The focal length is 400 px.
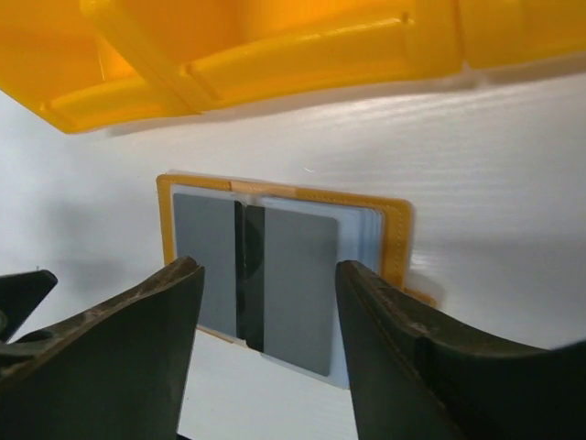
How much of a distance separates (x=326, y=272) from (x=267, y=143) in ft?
0.246

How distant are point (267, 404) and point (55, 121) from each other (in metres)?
0.225

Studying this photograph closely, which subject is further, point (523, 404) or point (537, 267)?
point (537, 267)

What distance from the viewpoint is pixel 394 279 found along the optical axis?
0.191 meters

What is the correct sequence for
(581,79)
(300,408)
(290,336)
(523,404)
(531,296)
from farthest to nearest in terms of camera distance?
(300,408) > (290,336) > (531,296) > (581,79) > (523,404)

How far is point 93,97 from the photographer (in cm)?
20.7

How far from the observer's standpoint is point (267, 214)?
8.18 inches

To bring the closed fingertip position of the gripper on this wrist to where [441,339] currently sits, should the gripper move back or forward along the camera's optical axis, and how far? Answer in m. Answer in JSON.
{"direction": "back", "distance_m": 0.075}

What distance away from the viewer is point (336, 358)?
0.205 meters

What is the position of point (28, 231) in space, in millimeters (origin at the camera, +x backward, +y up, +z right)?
(-369, -11, -257)

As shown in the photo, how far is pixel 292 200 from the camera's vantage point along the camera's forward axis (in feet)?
0.665

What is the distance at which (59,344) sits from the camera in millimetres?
66

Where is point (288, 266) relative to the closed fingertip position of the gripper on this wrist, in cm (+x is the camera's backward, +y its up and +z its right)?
(-5.9, -0.7, 0.8)

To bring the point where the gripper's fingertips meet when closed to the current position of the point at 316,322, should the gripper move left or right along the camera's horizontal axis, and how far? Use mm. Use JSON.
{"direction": "right", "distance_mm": 22}

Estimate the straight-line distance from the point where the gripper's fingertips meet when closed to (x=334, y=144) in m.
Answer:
0.076

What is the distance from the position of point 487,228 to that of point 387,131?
0.193ft

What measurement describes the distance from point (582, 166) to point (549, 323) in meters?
0.063

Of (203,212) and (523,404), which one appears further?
(203,212)

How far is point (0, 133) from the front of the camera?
35.8 centimetres

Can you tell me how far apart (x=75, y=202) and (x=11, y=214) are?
4.84 inches

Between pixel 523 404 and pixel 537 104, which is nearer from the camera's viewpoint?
pixel 523 404

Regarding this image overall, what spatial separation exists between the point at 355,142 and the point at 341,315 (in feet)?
0.276

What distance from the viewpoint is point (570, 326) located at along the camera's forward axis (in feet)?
0.523

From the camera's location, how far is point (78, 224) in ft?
1.054

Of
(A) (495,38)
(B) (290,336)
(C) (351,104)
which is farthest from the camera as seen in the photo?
(B) (290,336)

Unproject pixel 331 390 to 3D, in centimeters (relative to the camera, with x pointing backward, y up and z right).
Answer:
(-22.6, -9.7, 2.2)

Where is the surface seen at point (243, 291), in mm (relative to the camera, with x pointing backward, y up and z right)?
(-229, -42, -29)
